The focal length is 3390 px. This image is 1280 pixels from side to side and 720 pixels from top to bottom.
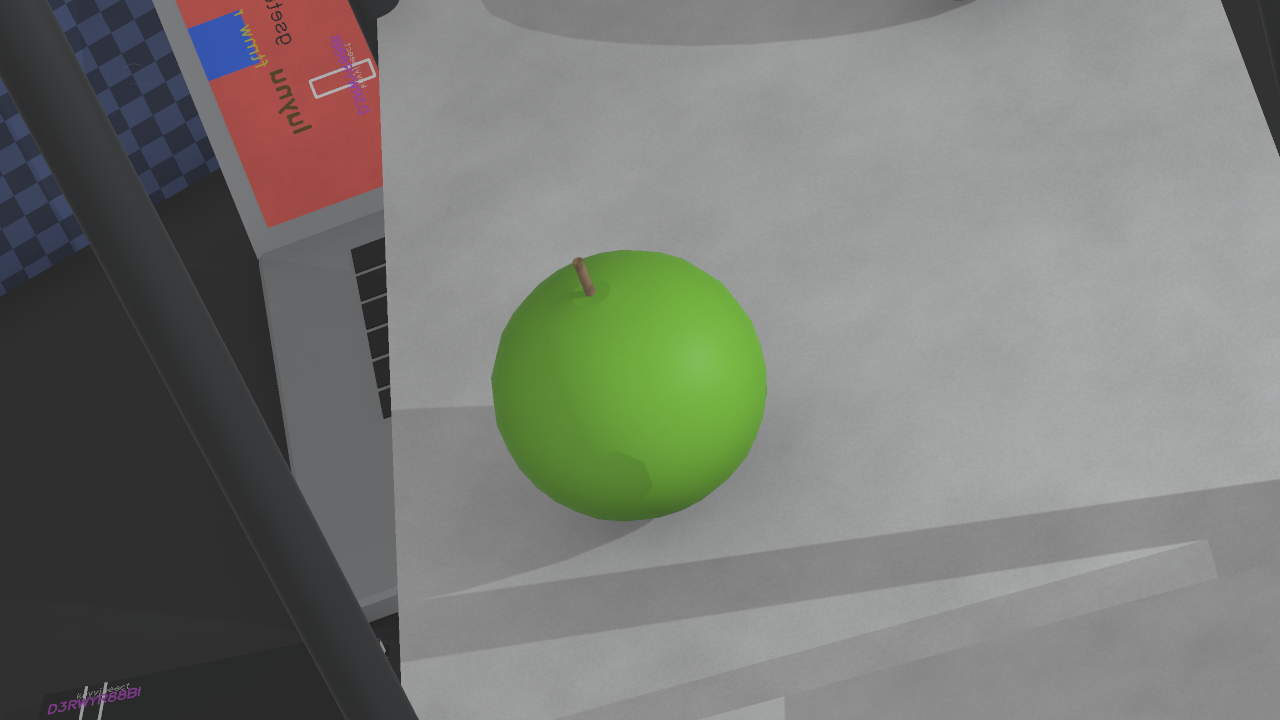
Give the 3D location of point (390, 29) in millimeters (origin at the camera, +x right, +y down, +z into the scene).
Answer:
(-74, -98, 1008)

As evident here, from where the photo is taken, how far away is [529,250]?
2.985 feet

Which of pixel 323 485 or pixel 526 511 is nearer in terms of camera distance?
pixel 526 511

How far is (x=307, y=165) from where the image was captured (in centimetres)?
140.3

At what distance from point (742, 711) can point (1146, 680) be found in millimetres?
137

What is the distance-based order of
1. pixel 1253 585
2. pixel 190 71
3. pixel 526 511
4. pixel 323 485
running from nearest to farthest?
pixel 526 511 → pixel 1253 585 → pixel 323 485 → pixel 190 71

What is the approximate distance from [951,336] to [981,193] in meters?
0.053

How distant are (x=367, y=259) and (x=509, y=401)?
23.65 inches

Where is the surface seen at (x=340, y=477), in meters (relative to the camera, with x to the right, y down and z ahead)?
(-0.114, 0.045, 1.292)

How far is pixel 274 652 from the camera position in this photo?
123.3 cm

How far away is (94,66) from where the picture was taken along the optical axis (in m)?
1.436

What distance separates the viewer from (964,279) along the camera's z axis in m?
0.848

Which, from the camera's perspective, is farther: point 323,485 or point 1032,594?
point 323,485

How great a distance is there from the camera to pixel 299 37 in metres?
1.389

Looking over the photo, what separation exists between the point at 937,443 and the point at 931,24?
0.545 feet

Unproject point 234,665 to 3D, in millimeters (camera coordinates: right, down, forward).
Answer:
(-147, 111, 1234)

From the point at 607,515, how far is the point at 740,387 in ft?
0.146

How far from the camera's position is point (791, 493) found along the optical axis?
31.88 inches

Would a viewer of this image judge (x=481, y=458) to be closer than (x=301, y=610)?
No

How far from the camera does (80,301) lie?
144.8 centimetres

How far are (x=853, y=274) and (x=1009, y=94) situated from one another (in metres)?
0.074

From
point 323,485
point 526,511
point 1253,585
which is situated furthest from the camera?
point 323,485

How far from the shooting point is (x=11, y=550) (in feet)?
4.391
